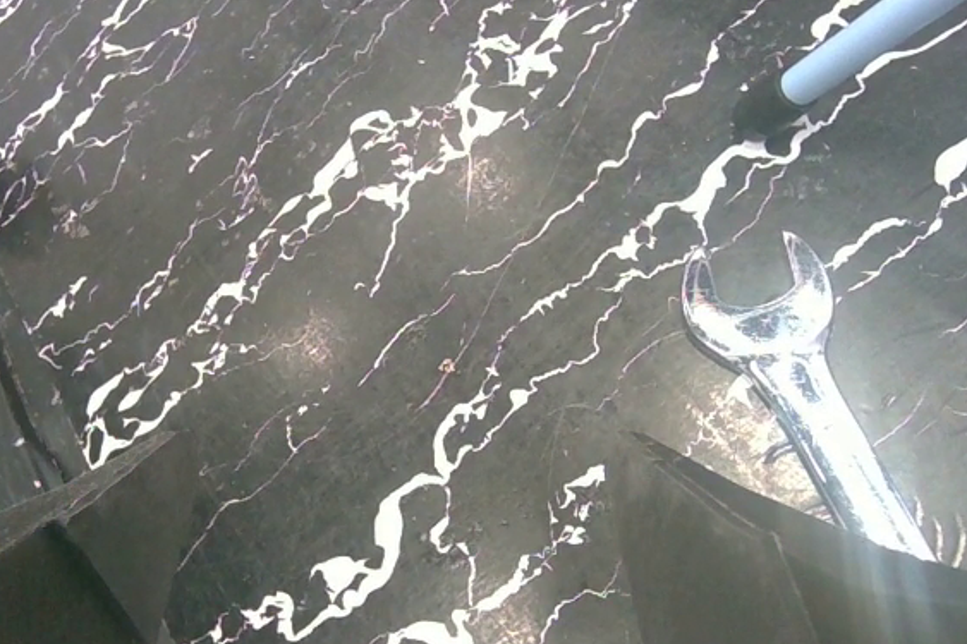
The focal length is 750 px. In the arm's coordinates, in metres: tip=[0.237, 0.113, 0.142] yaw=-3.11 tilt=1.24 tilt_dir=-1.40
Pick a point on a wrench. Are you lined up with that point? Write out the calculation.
Wrench: pixel (768, 339)
Spot straight below the gripper: (539, 518)
Error right in the image ≈ 0.083 m
Error up in the image ≈ 0.052 m
Image right, in the arm's axes = (cos(yaw), sin(yaw)) = (cos(-3.11), sin(-3.11)) = (-1.000, -0.032)
Image up, in the arm's axes = (-sin(yaw), cos(yaw)) = (0.032, -1.000)
Move = error right × image right + error up × image up = 0.083 × (-1.000, -0.032) + 0.052 × (0.032, -1.000) = (-0.081, -0.055) m
New position = tip + move = (0.237, 0.113) + (-0.081, -0.055) = (0.156, 0.058) m
Length of the move = √((-0.081)² + (-0.055)²) = 0.098 m
Lined up (within 0.02 m)? 0.098 ≥ 0.02, so no
